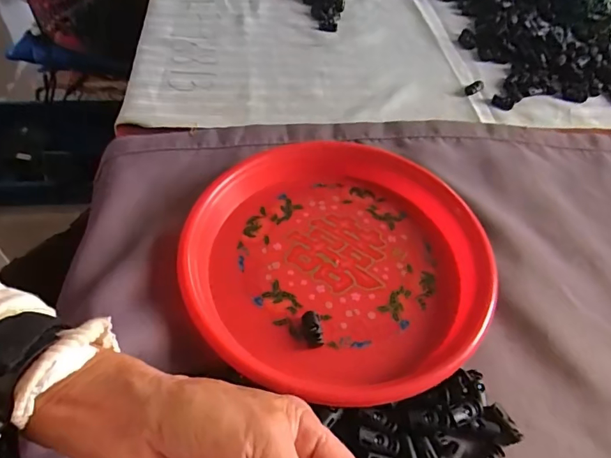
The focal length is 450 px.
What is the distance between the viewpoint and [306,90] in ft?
1.856

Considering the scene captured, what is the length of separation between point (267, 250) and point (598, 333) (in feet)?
0.926

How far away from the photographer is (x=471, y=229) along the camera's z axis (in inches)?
14.98

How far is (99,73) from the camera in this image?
99.2 cm

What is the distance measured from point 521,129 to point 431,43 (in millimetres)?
205

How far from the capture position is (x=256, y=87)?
0.565 meters

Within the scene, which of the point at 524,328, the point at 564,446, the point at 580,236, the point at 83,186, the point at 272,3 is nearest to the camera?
the point at 564,446

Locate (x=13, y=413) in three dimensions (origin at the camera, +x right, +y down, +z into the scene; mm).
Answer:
(-136, 86, 211)

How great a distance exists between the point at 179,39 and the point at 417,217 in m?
0.426

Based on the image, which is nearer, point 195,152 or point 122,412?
point 122,412

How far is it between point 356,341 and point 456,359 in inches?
2.93

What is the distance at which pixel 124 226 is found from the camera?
0.418 meters

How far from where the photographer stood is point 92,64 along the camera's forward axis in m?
0.995

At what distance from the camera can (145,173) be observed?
45.8cm

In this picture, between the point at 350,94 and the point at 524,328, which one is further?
the point at 350,94

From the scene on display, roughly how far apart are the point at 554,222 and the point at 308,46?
1.278 ft

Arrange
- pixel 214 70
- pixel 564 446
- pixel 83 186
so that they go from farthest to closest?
pixel 83 186 → pixel 214 70 → pixel 564 446

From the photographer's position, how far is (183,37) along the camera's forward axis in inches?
25.12

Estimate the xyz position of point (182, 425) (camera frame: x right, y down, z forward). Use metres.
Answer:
(-0.053, 0.085, 0.196)

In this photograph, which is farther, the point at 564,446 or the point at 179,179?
the point at 179,179

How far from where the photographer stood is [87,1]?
2.952 feet

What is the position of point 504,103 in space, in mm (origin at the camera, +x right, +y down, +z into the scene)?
(250, -159, 571)

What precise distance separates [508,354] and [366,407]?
13.1 centimetres
